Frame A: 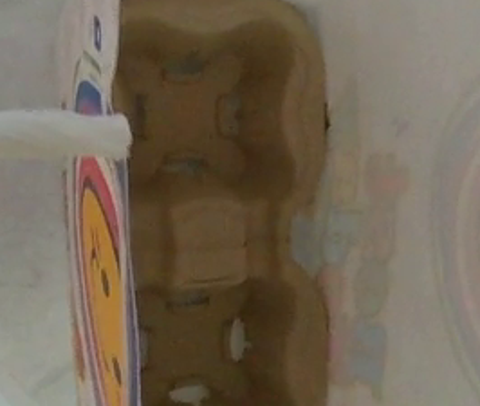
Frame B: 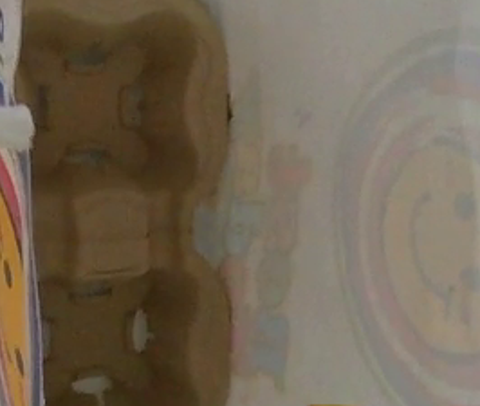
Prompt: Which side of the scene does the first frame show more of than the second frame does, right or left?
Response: Left.

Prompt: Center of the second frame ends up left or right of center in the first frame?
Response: Right.

